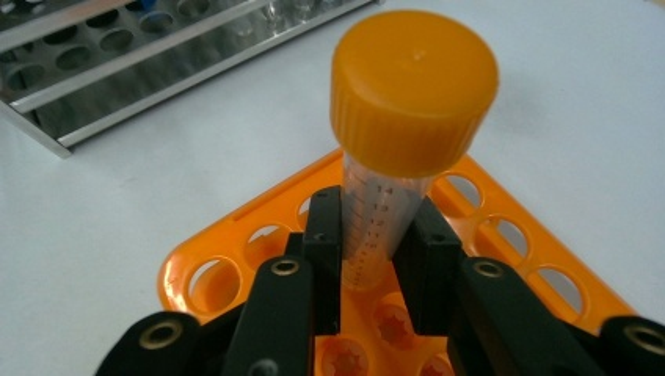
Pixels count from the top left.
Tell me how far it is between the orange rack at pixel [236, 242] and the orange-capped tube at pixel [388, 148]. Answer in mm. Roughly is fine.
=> The distance is about 91 mm.
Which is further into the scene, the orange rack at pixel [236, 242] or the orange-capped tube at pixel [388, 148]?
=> The orange rack, I'd say.
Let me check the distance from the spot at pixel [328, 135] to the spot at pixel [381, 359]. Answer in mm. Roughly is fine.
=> 131 mm or so.
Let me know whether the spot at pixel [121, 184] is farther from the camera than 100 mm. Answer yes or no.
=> Yes.
